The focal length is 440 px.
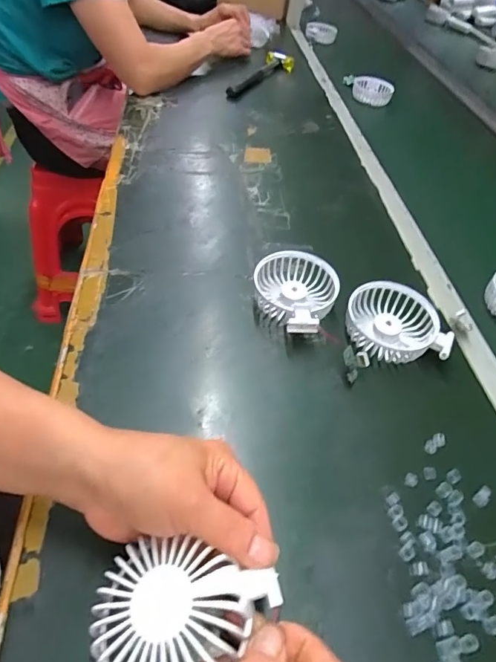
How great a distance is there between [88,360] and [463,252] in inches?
84.24

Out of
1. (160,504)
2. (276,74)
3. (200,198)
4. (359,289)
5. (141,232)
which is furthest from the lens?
(276,74)

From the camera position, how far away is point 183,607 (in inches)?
9.95

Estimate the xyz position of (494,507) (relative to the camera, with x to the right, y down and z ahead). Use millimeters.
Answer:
(193, 136, 364)

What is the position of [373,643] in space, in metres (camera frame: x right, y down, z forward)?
(0.080, 0.197, 0.305)

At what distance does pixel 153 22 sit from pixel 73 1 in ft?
1.263

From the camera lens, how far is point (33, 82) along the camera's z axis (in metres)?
0.833

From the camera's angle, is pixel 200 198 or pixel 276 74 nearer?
pixel 200 198

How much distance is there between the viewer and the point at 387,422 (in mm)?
404

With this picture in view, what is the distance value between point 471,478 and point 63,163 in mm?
987

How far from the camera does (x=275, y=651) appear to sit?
9.67 inches

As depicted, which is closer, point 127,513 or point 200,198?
point 127,513

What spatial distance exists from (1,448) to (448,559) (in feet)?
1.025

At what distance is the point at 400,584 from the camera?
32.6 cm

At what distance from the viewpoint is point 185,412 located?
0.398 metres

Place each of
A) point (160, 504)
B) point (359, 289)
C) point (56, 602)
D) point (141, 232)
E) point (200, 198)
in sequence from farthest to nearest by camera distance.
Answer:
point (200, 198) > point (141, 232) > point (359, 289) > point (56, 602) > point (160, 504)

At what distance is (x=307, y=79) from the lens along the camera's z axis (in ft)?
3.101

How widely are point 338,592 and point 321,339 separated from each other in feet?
0.713

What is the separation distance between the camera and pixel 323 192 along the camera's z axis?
2.086ft

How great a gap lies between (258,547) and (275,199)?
0.467 metres

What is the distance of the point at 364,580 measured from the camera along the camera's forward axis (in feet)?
1.072

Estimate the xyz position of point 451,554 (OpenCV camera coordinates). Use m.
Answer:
(0.147, 0.159, 0.340)

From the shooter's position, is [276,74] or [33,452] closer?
[33,452]
